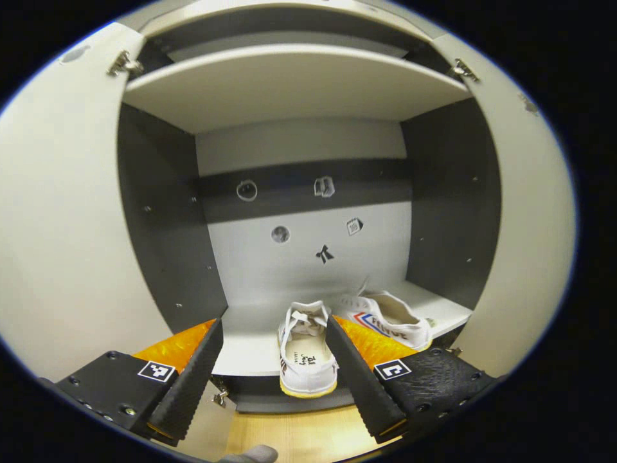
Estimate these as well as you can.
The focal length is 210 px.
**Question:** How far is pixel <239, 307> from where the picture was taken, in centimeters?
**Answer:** About 46.0 cm

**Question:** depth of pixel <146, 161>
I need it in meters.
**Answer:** About 0.181 m

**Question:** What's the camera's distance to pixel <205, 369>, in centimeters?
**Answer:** About 8.1 cm

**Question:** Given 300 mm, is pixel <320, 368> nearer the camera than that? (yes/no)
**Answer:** Yes

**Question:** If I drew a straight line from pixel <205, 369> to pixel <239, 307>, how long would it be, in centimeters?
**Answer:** About 41.5 cm

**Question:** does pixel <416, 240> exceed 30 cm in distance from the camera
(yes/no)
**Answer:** Yes

